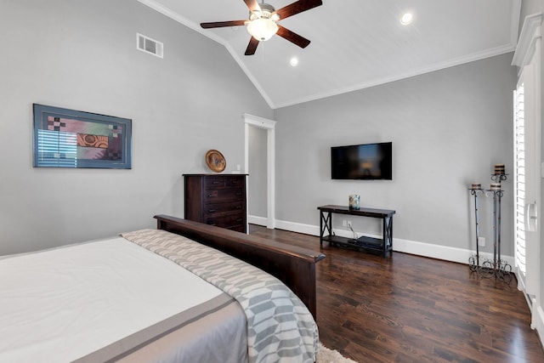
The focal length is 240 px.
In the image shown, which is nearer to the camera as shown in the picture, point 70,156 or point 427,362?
point 427,362

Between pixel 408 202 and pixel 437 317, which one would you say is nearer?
pixel 437 317

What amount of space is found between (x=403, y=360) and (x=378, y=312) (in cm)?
56

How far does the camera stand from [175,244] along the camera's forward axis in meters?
1.82

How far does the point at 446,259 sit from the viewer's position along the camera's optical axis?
11.4ft

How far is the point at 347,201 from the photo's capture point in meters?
4.51

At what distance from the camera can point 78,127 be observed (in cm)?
274

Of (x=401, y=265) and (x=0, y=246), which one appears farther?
(x=401, y=265)

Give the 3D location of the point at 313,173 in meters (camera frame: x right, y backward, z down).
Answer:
(0.85, -4.99, -0.16)

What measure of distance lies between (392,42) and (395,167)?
184 centimetres

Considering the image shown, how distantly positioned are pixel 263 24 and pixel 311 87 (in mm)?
2682

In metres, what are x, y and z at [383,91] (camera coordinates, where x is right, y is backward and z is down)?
(1.86, -4.04, -1.50)

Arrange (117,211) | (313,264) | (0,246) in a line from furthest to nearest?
(117,211), (0,246), (313,264)

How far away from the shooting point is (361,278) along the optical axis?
9.54 feet

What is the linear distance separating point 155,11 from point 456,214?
5144mm

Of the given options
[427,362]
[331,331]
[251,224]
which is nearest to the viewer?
[427,362]

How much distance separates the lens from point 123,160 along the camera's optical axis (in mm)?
3113

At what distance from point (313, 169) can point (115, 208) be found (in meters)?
3.47

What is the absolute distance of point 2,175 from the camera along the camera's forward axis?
7.63ft

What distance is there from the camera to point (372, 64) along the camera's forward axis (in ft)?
12.6

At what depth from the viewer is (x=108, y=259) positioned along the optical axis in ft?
5.31

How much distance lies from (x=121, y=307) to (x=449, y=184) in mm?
4038

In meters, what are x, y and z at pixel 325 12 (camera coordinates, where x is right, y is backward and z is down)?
(0.73, -3.32, -2.32)
